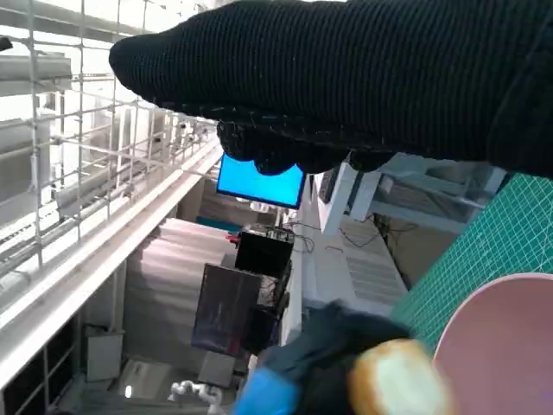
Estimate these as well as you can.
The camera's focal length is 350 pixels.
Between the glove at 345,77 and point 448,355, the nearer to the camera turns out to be the glove at 345,77.
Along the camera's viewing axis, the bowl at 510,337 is 25.2 centimeters out.
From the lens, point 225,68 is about 6.9 centimeters away.
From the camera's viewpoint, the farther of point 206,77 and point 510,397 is point 510,397.
